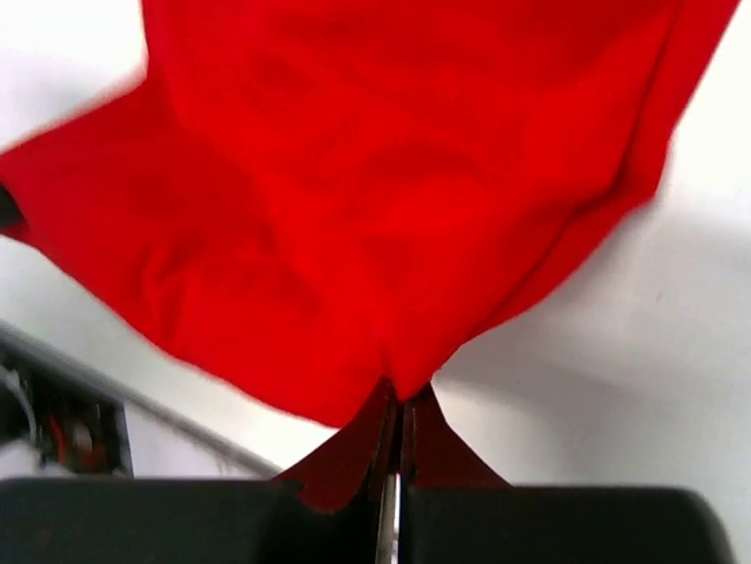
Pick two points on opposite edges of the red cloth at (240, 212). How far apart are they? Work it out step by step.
Real size ≈ 22.9 cm
Opposite edges: (23, 212), (626, 212)
Size in pixels = 626 − 23 = 603 px
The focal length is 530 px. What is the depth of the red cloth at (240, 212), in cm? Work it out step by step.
Distance from the camera = focal length × real size / size in pixels = 530 × 22.9 / 603 = 20.1 cm
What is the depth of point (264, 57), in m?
0.216
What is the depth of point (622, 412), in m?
0.209
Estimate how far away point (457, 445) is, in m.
0.095
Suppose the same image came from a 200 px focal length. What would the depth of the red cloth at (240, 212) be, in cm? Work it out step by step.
Distance from the camera = focal length × real size / size in pixels = 200 × 22.9 / 603 = 7.6 cm
